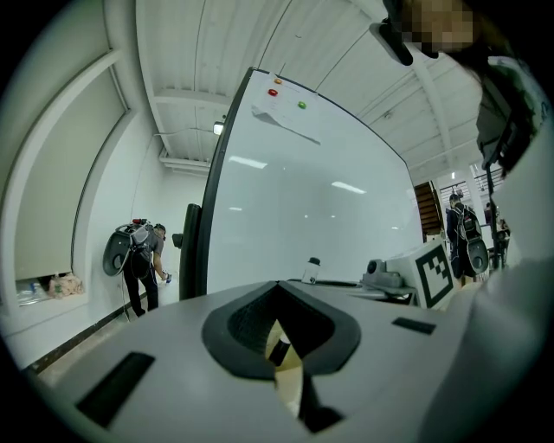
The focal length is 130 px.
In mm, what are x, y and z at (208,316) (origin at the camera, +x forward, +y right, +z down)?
(53, -35, 49)

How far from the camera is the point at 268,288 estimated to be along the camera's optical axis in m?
0.090

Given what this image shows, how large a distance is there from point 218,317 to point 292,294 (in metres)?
0.047

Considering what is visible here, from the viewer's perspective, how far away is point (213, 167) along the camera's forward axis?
0.628 ft

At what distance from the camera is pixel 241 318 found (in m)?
0.063

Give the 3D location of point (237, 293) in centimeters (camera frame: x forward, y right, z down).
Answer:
(8.1, -2.7, 5.1)

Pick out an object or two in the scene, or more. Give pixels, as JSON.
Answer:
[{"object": "pale yellow box", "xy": [291, 365]}]

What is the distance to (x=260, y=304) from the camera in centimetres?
8.1

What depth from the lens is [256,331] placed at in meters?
0.076

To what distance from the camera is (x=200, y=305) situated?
0.061 m

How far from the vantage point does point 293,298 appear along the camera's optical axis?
0.078 metres

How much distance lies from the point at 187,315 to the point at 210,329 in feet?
0.057

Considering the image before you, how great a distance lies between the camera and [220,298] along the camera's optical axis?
0.073 metres
